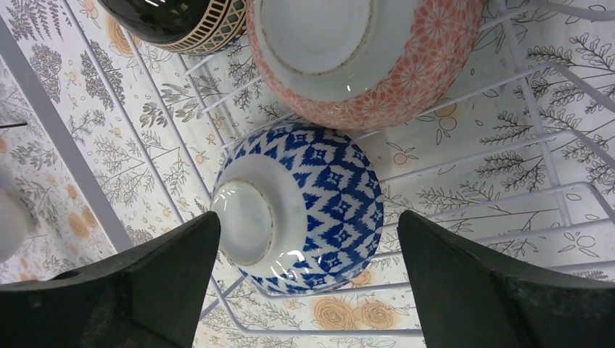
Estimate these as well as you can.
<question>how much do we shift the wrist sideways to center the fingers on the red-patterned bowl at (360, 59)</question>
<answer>right: 2.0 centimeters</answer>
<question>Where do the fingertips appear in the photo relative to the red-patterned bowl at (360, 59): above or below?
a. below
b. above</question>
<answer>a. below</answer>
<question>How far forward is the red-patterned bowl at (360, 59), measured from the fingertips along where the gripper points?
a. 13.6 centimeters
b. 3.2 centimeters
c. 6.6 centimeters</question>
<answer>b. 3.2 centimeters</answer>
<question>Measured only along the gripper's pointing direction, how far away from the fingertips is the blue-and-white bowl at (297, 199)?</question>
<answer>1.1 centimeters</answer>
